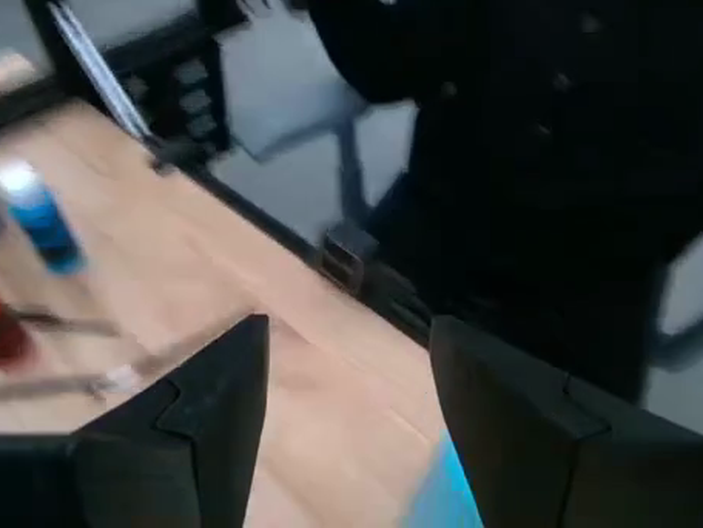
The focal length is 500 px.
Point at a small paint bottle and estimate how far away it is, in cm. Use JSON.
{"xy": [28, 196], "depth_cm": 38.1}
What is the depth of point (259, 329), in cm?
10.0
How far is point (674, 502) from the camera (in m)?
0.044
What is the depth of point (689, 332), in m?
0.766
